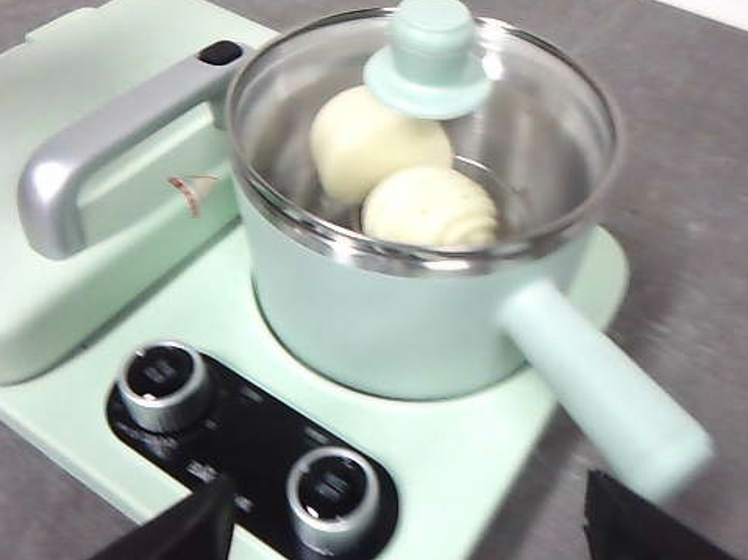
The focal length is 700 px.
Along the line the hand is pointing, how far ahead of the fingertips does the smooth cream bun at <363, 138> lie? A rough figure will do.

approx. 8 inches

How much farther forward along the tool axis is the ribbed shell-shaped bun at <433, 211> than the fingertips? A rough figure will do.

approx. 7 inches

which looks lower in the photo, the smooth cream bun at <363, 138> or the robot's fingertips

the robot's fingertips

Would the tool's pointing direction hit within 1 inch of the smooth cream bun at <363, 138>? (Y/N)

N

